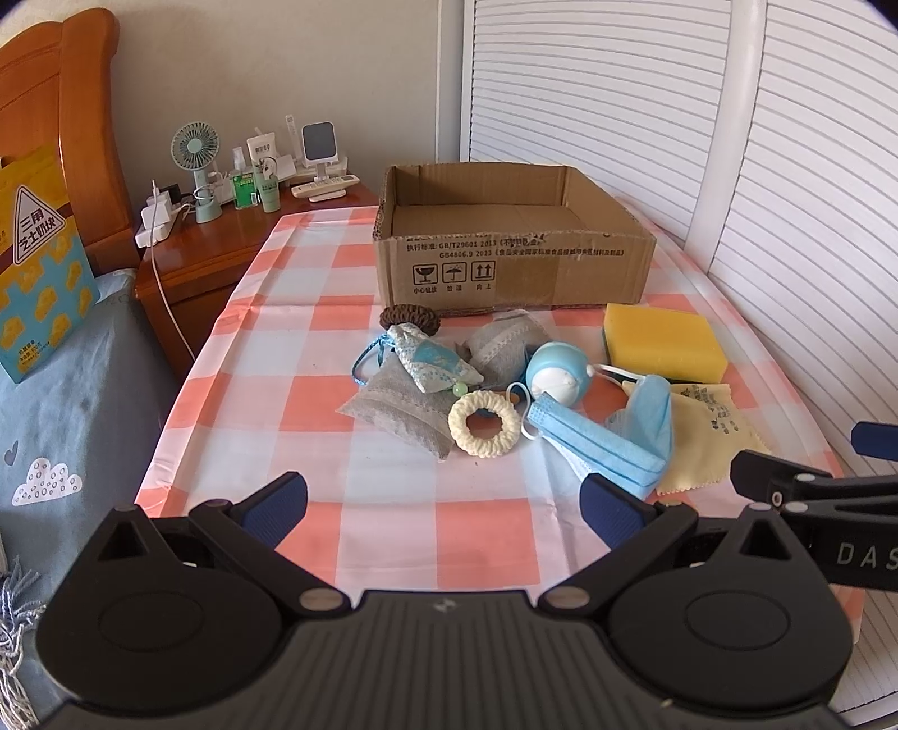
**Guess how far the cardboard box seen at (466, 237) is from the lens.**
Roughly 31.9 cm

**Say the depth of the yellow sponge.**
Roughly 29.9 cm

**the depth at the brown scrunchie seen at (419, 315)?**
Roughly 31.9 cm

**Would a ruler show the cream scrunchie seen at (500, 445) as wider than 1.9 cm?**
Yes

